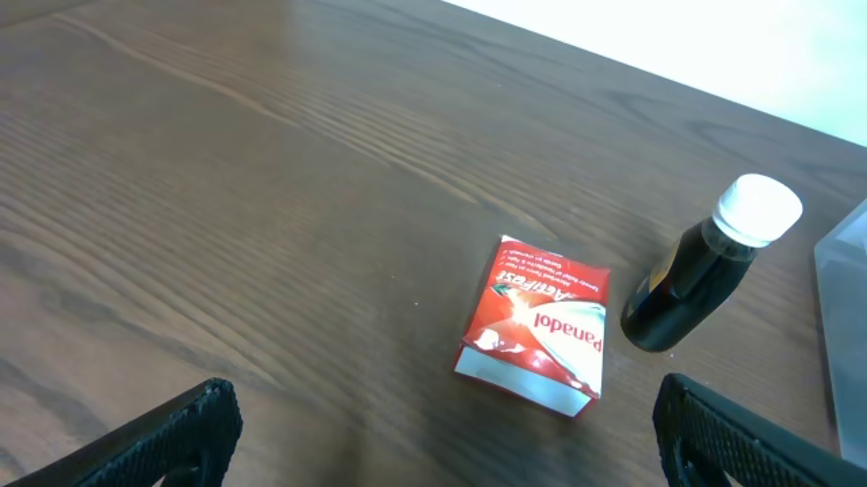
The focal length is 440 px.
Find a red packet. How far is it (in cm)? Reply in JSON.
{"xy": [534, 338], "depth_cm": 22.1}
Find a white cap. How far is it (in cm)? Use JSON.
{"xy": [760, 209], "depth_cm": 19.7}
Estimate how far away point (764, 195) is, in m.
0.20
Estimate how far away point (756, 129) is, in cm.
48.2
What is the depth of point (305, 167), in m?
0.33
